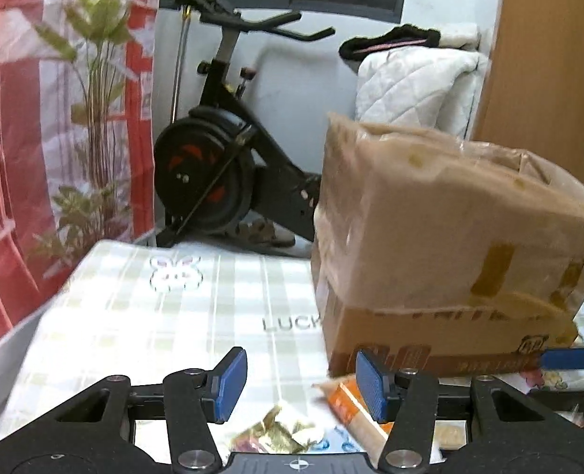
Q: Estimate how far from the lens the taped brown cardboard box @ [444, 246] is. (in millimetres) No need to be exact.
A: Approximately 239 mm.
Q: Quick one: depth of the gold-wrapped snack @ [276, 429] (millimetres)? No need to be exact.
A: It's about 264 mm away.
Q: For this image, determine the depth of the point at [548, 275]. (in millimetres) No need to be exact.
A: The camera is 254 mm from the point at [548, 275].
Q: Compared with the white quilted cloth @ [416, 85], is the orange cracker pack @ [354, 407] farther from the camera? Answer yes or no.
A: No
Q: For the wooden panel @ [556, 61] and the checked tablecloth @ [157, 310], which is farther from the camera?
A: The wooden panel is the farther one.
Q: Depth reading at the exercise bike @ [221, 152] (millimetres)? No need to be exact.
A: I'd say 1171 mm.
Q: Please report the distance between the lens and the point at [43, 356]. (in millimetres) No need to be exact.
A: Estimated at 291 mm.
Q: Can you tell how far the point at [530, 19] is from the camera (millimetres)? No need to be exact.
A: Estimated at 472 mm.
